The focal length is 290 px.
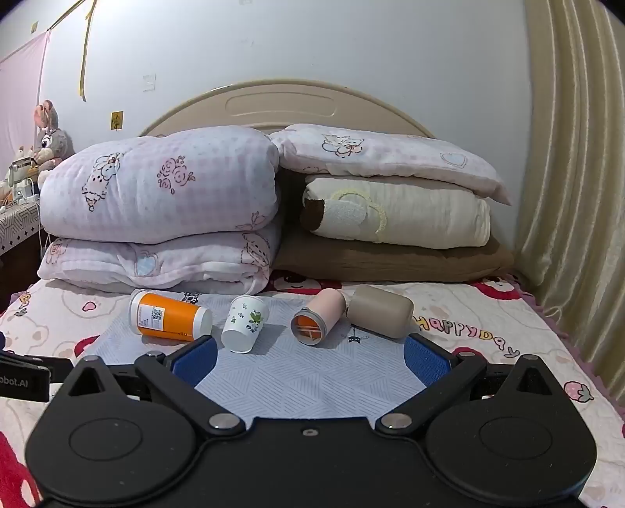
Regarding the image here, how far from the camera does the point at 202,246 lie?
573mm

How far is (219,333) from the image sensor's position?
1.604 ft

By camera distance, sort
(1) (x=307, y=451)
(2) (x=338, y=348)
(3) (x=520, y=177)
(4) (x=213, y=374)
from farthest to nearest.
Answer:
(3) (x=520, y=177) → (2) (x=338, y=348) → (4) (x=213, y=374) → (1) (x=307, y=451)

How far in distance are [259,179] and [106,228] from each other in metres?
0.363

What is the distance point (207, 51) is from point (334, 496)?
1307mm

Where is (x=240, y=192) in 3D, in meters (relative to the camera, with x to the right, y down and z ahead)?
(-0.132, -0.150, 0.528)

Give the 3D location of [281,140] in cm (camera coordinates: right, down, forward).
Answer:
(-6.5, -29.6, 61.1)

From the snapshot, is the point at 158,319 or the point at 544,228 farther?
the point at 544,228

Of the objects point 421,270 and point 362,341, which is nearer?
point 362,341

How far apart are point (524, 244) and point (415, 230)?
2.457 feet

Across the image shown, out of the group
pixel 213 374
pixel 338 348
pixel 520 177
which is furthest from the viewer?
pixel 520 177

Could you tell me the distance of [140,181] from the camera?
0.499m

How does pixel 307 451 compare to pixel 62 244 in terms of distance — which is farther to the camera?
pixel 62 244

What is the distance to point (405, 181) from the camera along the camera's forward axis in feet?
2.125

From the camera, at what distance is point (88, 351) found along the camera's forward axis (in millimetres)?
402

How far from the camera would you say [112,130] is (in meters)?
1.007

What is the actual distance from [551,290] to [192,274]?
48.61 inches

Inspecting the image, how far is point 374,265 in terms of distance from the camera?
688 millimetres

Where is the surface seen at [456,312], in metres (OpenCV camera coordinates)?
(0.337, 0.093, 0.607)

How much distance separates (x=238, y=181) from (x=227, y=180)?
0.064 ft

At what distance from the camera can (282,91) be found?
0.895 m

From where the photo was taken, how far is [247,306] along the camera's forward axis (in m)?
0.467

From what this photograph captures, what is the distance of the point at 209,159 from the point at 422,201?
0.478m
